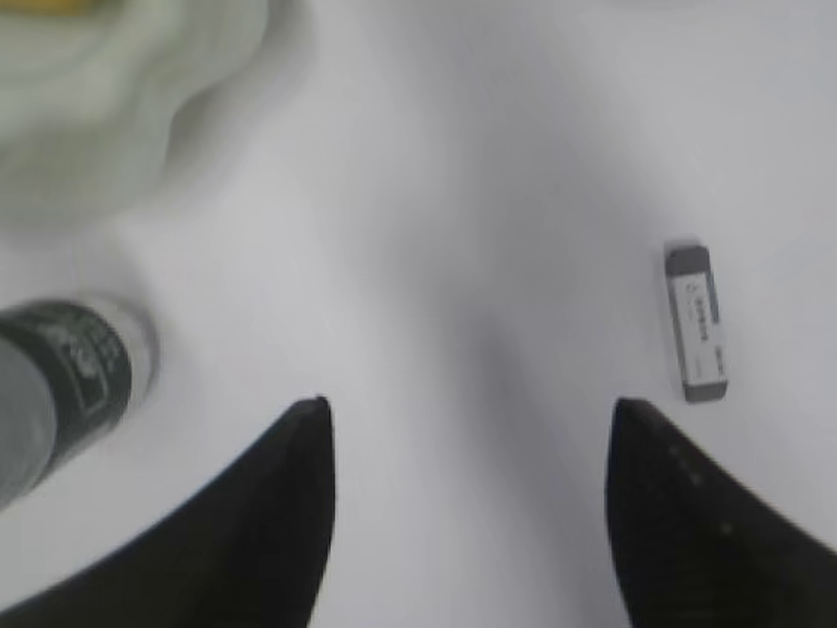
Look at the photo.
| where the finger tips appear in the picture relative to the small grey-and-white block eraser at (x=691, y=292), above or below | below |
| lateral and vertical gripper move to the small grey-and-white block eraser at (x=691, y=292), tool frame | right: 4 inches, down: 2 inches |
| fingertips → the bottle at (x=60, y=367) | 6 inches |
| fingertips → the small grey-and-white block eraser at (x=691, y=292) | 8 inches |
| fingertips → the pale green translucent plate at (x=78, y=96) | 9 inches |
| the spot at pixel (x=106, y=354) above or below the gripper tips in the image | above |
